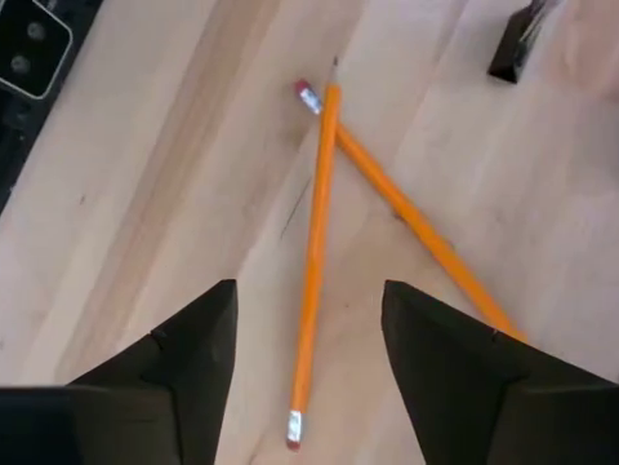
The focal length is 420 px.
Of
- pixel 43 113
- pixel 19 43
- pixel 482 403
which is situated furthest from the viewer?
pixel 43 113

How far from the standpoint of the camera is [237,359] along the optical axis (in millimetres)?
208

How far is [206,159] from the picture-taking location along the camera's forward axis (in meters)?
0.216

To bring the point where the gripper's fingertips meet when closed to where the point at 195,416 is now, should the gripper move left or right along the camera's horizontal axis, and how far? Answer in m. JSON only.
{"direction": "left", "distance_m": 0.020}

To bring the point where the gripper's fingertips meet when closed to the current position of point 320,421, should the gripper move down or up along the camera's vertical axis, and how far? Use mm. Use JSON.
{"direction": "down", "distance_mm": 73}

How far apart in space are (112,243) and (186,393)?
0.585ft

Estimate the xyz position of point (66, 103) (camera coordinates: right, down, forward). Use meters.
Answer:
(-0.135, -0.072, 0.222)

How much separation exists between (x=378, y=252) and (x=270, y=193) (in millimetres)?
61

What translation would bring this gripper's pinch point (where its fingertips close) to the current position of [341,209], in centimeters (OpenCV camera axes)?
(1.3, -2.9, 10.0)

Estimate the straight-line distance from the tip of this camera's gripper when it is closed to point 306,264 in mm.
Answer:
96

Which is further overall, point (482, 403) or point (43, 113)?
point (43, 113)

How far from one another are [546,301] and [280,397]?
0.435ft

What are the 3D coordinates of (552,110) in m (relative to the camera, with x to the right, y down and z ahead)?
(0.116, -0.058, 0.207)

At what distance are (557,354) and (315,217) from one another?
127 millimetres

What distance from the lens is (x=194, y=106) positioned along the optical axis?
21.8 cm

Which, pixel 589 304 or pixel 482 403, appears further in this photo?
pixel 589 304

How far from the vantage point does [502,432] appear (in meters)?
0.064

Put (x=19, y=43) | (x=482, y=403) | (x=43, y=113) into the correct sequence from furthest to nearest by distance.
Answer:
1. (x=43, y=113)
2. (x=19, y=43)
3. (x=482, y=403)

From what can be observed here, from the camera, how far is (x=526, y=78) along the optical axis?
20.9 centimetres

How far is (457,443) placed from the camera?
76mm

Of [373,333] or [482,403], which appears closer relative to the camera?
[482,403]

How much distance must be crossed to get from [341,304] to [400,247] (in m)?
0.040

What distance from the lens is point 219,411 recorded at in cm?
8.6

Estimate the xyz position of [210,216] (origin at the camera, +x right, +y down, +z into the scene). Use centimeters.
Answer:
(-5.1, -0.8, 21.3)

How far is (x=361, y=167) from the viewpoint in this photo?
0.680ft

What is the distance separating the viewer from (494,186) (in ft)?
0.678

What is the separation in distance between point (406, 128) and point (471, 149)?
0.032m
